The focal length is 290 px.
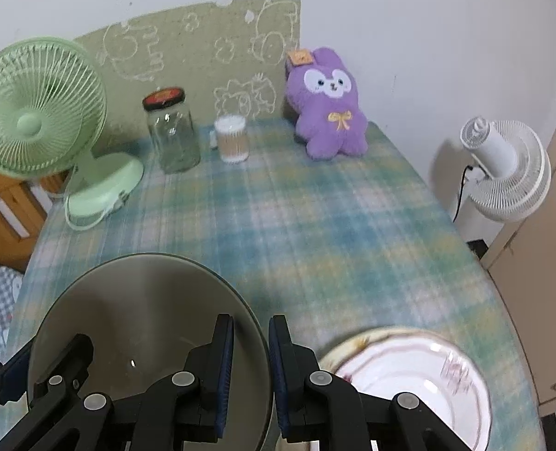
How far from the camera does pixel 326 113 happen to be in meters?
0.465

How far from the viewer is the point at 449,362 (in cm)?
21.1

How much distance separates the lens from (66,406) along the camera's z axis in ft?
0.219

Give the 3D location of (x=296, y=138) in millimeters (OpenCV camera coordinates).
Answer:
(39, -174, 554)

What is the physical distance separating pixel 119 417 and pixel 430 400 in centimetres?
26.6

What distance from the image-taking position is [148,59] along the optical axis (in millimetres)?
435

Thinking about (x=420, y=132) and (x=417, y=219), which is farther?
(x=420, y=132)

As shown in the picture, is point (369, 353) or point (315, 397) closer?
point (315, 397)

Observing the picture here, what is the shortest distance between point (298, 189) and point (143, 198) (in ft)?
0.839

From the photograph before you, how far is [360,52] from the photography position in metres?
0.506

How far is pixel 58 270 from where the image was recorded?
1.103ft

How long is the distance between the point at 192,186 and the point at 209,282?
36.5cm

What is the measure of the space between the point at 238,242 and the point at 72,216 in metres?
0.320

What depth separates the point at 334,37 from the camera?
0.476m

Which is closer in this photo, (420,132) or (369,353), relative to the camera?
(369,353)

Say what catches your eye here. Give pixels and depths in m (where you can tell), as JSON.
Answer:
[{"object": "white fan", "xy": [501, 166]}, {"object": "floral plate", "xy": [413, 379], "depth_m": 0.219}, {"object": "bowl", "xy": [140, 328], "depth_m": 0.136}]

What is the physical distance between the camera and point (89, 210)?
0.415m

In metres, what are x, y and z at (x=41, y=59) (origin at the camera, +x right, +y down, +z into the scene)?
(-0.270, -0.212, 0.207)
